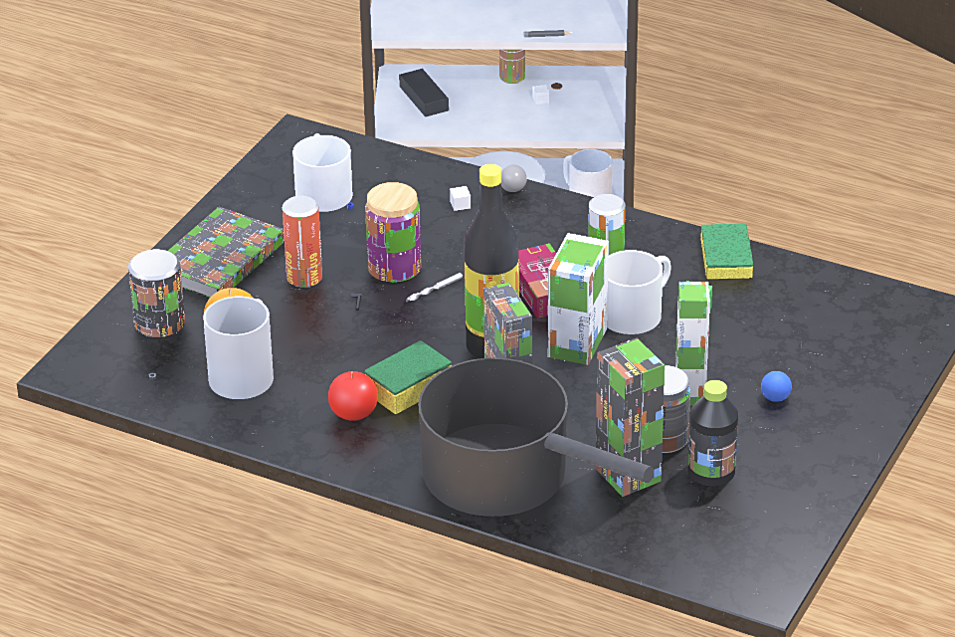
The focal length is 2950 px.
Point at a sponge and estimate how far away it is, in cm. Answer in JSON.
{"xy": [406, 375], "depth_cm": 412.1}
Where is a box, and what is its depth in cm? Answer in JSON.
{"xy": [630, 410], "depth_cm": 388.6}
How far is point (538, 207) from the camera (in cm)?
451.4
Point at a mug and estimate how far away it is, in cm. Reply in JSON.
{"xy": [323, 171], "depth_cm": 446.8}
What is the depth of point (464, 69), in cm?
608.9
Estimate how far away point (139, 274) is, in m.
4.202
